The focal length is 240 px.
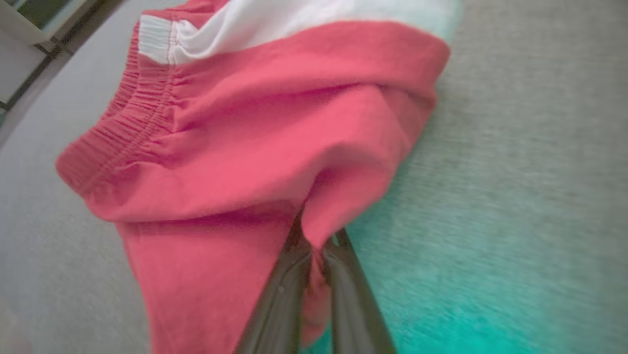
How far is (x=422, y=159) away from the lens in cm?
10.5

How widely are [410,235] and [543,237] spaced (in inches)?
1.76

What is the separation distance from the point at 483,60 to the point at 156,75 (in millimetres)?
163

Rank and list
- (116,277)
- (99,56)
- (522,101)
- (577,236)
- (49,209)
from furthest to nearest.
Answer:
(99,56)
(49,209)
(116,277)
(522,101)
(577,236)

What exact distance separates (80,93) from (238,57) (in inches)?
10.72

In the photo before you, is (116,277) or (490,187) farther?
(116,277)

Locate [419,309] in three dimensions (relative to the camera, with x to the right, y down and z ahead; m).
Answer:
(0.038, 0.041, 0.087)

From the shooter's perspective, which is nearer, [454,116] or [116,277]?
[454,116]

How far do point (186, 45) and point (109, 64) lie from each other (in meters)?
0.233

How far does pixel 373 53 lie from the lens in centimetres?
8.9

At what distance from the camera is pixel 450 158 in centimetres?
10.2

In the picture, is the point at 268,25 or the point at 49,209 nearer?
the point at 268,25

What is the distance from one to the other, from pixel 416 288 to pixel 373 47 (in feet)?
0.300

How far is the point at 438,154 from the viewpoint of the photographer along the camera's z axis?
4.09 inches

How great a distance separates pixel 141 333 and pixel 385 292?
0.130m

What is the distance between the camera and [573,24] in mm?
108

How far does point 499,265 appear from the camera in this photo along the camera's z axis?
84 millimetres

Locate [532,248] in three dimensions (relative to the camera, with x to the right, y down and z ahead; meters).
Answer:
(0.077, 0.018, 0.082)

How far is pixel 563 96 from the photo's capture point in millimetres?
97

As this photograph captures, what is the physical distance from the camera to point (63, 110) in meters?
0.254

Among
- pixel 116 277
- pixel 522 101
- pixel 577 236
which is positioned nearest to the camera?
pixel 577 236

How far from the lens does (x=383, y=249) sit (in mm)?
98

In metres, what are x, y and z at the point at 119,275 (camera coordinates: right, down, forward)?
(-0.118, 0.048, 0.143)
